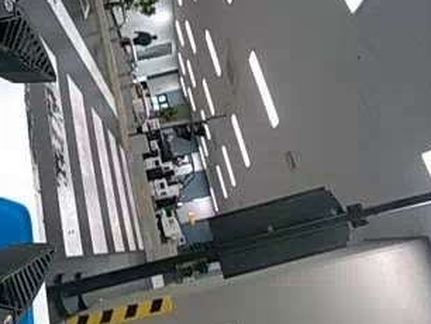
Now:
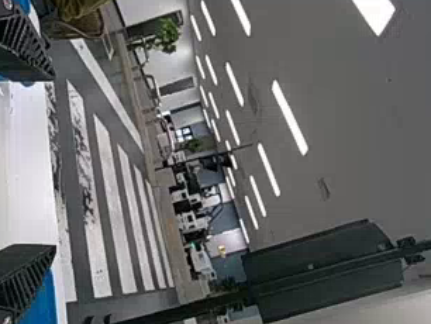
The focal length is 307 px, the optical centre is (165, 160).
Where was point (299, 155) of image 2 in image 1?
[270, 128]
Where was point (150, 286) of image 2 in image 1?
[120, 248]
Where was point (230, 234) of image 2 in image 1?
[200, 202]
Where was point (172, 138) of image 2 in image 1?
[147, 105]
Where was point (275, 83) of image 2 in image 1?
[252, 55]
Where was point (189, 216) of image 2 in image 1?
[161, 183]
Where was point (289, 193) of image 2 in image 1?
[258, 165]
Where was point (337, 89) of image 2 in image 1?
[310, 64]
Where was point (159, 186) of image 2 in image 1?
[133, 152]
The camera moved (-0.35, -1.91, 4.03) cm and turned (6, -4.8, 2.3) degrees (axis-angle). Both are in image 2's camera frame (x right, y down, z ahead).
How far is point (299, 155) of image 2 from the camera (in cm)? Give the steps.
Same point in image 1: (270, 128)
Lens distortion: small
Corrected for the turn = (270, 128) rotated by (-6, 4.8, -2.3) degrees = (298, 155)
Disparity in x = 298 - 299 = -1 px, too small to triangulate
Depth by eye ≈ 486.6 cm
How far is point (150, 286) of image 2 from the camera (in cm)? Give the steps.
Same point in image 1: (120, 248)
Lens distortion: small
Corrected for the turn = (120, 248) rotated by (-6, 4.8, -2.3) degrees = (149, 284)
Disparity in y = 284 - 286 = -2 px, too small to triangulate
Depth by eye ≈ 427.5 cm
